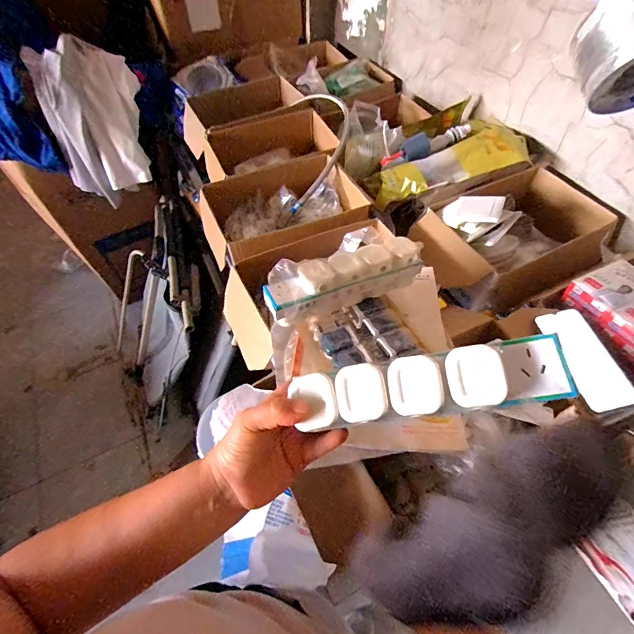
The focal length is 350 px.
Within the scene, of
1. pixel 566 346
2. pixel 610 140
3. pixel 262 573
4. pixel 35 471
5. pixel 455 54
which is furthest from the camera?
pixel 35 471

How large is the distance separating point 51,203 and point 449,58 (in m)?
1.527

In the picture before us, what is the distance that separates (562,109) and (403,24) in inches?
24.45

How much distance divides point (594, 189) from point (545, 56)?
0.992ft

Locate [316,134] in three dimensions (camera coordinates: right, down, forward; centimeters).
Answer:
(-0.1, -52.9, 102.7)

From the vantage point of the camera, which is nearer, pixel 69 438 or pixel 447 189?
pixel 447 189

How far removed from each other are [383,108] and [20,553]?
4.259 ft

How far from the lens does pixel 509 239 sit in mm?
719

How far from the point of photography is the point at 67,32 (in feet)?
3.337

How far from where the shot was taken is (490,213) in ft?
2.220

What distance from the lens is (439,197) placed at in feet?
2.630

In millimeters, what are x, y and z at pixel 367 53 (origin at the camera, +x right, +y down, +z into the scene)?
(181, -941, 1265)

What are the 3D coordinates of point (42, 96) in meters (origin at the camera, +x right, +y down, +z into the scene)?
(-0.823, -0.662, 1.064)

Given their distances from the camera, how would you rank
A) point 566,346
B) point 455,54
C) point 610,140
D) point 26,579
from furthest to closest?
1. point 455,54
2. point 610,140
3. point 566,346
4. point 26,579

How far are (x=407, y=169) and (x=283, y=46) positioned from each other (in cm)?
100.5

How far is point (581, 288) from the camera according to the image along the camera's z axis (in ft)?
1.860

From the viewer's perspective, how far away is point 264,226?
0.829m

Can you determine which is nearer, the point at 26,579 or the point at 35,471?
the point at 26,579

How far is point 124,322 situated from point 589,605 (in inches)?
72.52

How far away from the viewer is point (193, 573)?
364 millimetres

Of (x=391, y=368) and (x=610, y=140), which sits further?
(x=610, y=140)

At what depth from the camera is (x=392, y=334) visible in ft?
1.477

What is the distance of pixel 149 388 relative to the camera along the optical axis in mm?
1332
